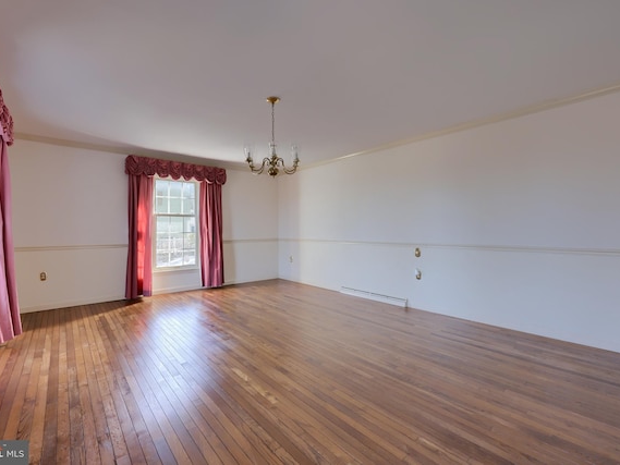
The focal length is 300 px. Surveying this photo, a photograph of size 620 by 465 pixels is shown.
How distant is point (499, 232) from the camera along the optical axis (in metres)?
3.63

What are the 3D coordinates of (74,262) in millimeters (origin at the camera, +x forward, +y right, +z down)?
(4518, -3590, 463)

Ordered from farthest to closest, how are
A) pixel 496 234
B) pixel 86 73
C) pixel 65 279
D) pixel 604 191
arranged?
pixel 65 279 → pixel 496 234 → pixel 604 191 → pixel 86 73

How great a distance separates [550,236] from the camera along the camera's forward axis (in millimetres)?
3272

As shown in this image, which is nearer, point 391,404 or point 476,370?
point 391,404

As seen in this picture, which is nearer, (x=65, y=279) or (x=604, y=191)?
(x=604, y=191)

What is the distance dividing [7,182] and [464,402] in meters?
4.63

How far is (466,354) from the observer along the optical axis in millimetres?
2887

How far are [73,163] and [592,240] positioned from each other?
21.5ft

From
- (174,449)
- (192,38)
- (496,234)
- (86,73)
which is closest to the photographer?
(174,449)

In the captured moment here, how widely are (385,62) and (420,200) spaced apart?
7.89 feet

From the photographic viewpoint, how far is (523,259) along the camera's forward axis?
3.46m

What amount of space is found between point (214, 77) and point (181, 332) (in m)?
2.70

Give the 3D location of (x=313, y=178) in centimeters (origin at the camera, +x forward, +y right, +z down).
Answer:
(614, 6, -111)

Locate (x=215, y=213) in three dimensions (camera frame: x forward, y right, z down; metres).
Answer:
(5.87, -1.86, -0.36)

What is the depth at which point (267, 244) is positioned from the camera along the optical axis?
6870 mm

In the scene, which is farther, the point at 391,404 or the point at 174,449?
the point at 391,404

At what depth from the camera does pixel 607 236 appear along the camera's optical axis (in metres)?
2.97

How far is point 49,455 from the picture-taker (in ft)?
5.11

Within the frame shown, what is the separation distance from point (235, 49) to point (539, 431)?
313 cm

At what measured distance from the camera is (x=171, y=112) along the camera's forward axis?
3245mm

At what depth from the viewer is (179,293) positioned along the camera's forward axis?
545 centimetres

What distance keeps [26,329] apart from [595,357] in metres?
5.96
